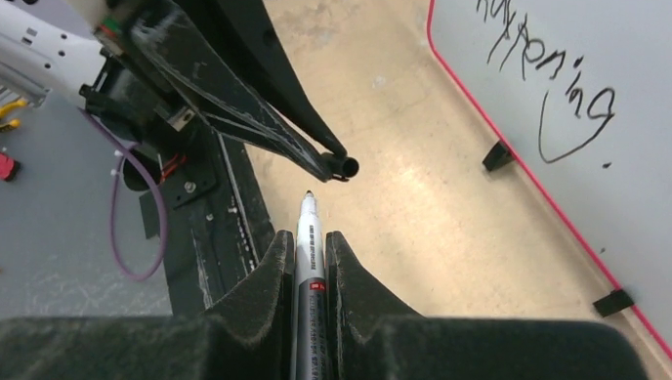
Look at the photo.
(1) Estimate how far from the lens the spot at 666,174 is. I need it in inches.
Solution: 9.9 in
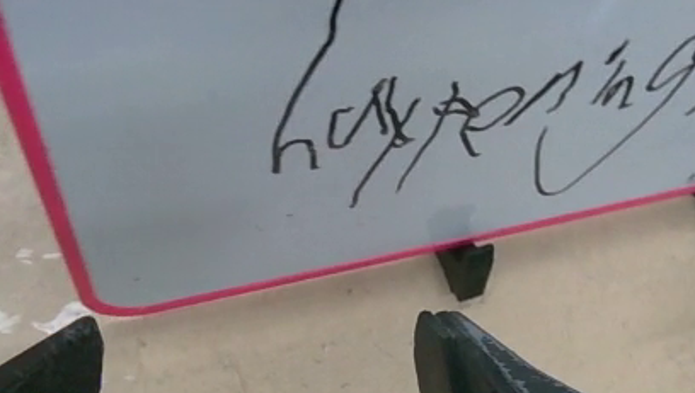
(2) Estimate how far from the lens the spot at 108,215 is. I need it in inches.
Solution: 8.6 in
